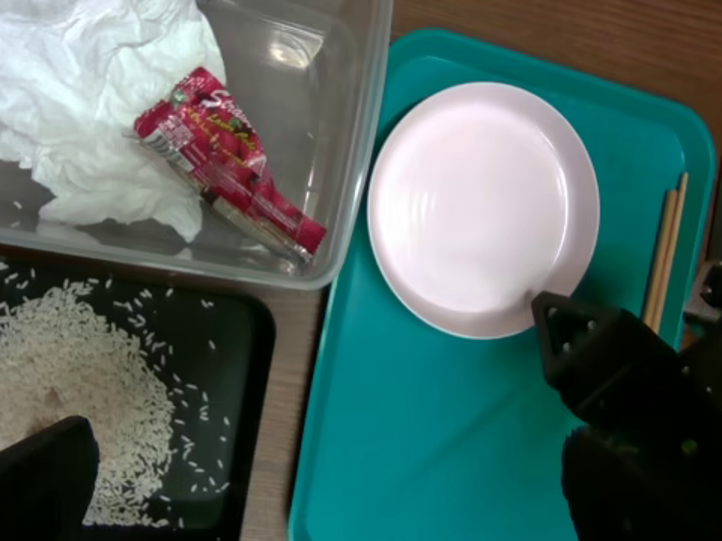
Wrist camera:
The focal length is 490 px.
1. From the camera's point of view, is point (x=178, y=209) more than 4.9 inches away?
Yes.
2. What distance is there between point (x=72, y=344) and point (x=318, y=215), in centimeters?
18.5 centimeters.
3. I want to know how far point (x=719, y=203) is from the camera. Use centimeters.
44.5 centimeters.
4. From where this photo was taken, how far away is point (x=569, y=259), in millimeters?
396 millimeters.
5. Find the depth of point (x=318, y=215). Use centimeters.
34.4 centimeters.
